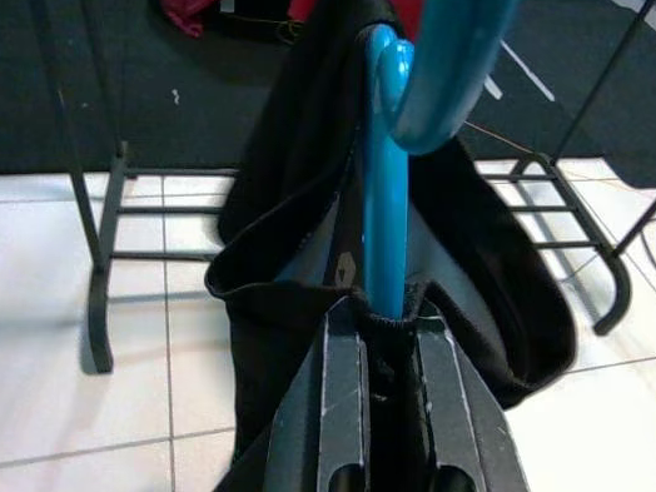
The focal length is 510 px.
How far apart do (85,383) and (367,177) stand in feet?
2.833

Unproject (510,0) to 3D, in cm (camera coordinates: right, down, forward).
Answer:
(2.4, -3.2, 6.6)

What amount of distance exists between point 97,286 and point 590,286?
997mm

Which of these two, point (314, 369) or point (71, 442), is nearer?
point (314, 369)

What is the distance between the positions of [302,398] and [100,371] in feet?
2.767

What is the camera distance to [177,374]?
85.7cm

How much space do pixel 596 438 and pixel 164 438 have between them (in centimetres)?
73.6

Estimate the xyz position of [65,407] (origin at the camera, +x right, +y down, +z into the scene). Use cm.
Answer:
(-41.4, 25.5, 79.9)

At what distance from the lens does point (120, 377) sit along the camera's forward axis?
83.9 cm

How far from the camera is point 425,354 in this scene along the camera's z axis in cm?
8.0

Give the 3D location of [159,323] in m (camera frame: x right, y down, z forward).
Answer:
(-0.301, 0.139, 0.906)

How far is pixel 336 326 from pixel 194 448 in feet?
2.589

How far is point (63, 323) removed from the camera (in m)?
0.880

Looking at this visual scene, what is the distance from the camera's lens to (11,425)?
0.775m

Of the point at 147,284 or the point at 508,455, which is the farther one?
the point at 147,284

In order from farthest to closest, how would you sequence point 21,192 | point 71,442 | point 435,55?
point 21,192
point 71,442
point 435,55

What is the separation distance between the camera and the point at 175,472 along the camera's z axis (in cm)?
75.8

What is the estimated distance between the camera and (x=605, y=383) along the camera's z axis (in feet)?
3.128

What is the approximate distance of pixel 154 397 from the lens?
2.718 ft

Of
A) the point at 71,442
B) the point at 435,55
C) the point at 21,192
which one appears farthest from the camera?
the point at 21,192

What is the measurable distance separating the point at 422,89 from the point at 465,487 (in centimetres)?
5.3

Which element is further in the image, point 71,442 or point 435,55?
point 71,442

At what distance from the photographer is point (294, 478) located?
64 mm
